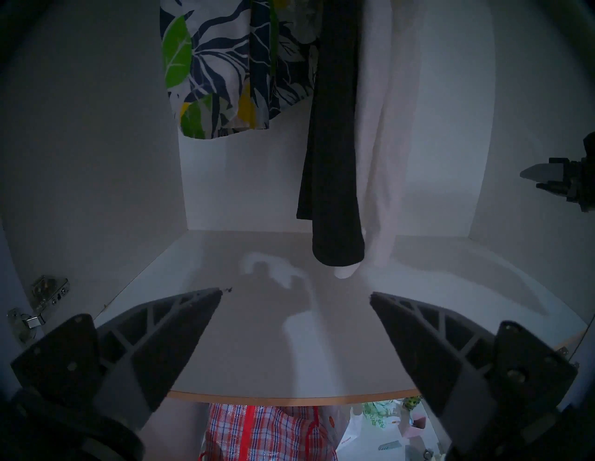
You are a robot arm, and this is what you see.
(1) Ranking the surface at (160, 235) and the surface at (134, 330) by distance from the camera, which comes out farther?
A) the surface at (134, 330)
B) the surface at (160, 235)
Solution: B)
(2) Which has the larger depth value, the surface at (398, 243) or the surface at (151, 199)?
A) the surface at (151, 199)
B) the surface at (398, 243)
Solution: B)
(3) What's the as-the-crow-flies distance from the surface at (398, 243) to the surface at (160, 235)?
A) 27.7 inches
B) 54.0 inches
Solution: A)
